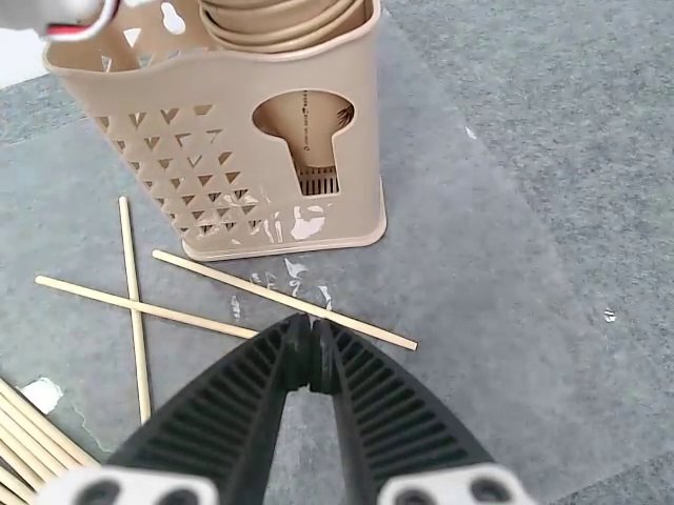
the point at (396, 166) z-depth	0.366 meters
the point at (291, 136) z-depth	0.242 meters
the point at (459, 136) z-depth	0.375 meters
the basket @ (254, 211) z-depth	0.288 meters
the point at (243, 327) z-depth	0.307 meters
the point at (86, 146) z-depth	0.419 meters
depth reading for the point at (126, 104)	0.216 meters
